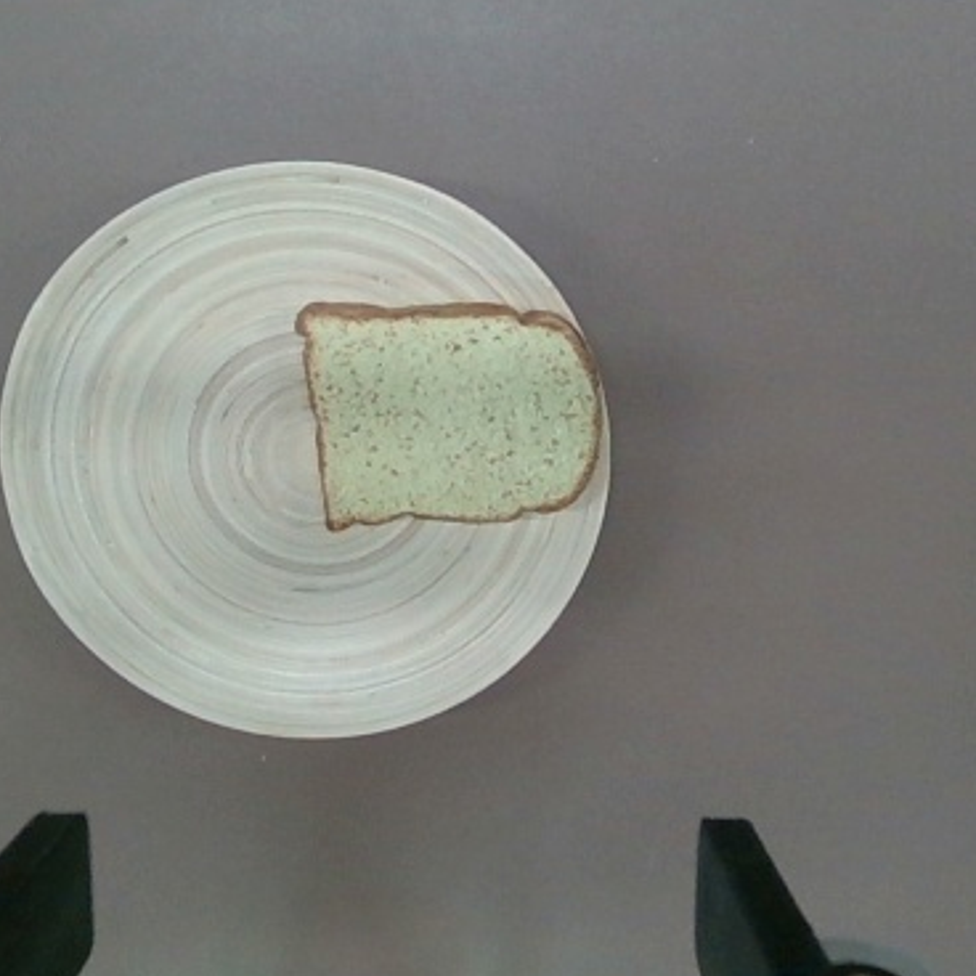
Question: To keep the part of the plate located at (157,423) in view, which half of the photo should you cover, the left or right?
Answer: right

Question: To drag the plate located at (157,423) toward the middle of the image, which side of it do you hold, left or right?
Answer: right

